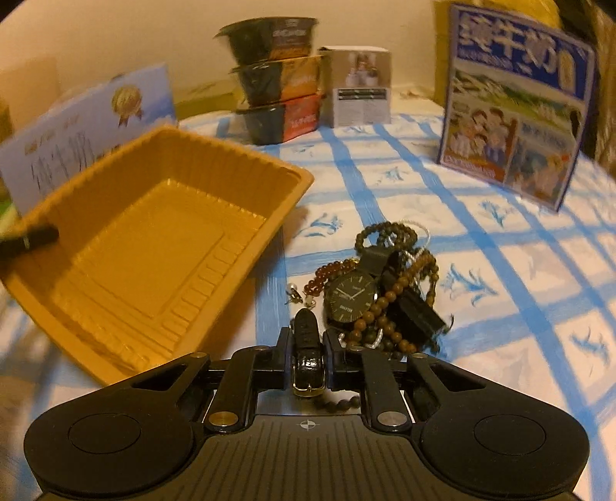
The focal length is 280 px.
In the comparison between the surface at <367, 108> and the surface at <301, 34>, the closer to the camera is the surface at <301, 34>.
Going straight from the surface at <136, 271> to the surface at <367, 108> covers 55cm.
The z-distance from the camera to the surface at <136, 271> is 24cm.
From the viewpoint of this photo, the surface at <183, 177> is 32cm away.
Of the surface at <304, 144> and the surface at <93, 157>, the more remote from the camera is the surface at <304, 144>.
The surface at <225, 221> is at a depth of 31cm.
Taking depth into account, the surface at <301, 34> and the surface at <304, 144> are 23cm apart.
